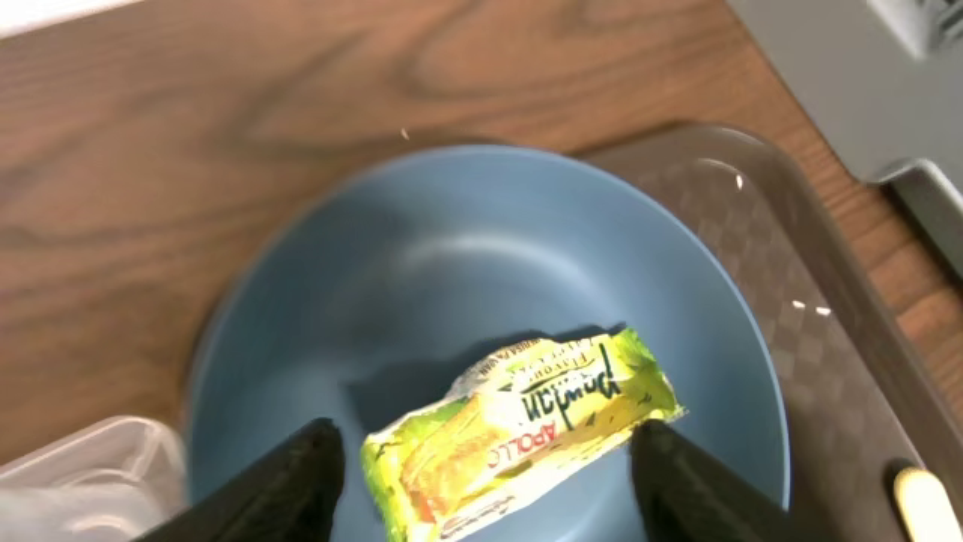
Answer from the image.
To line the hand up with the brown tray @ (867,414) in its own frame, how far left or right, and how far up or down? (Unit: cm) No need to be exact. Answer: Right 18 cm, down 9 cm
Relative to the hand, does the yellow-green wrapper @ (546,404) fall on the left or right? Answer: Right
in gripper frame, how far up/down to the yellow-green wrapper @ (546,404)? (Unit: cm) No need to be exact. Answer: Down 6 cm
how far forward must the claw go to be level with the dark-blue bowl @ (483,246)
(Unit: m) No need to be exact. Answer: About 0.13 m
